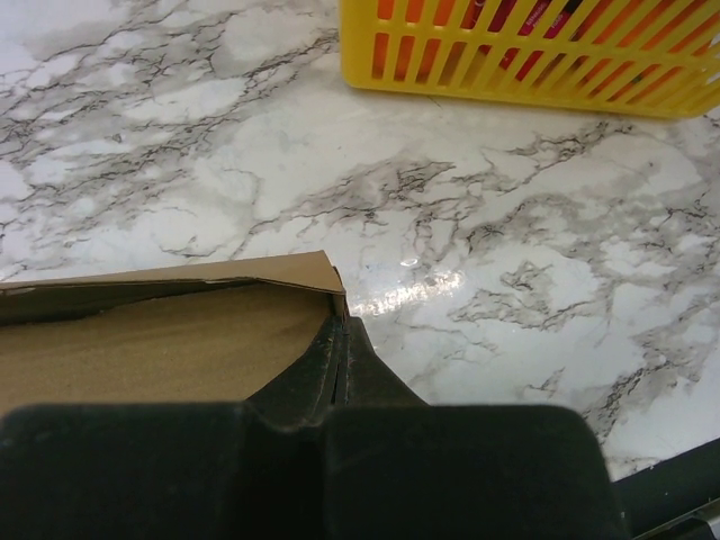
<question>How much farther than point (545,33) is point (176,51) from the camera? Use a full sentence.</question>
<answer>From the viewpoint, point (176,51) is farther than point (545,33) by approximately 5.7 cm.</answer>
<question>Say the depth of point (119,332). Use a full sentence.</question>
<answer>Point (119,332) is at a depth of 17.4 cm.</answer>
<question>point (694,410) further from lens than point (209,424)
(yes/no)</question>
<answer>Yes</answer>
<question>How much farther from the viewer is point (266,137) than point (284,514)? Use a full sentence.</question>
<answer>With point (284,514) set to zero depth, point (266,137) sits at 22.2 cm.</answer>
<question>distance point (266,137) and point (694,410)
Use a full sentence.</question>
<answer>A string stretched from point (266,137) to point (694,410) would measure 30.8 cm.</answer>
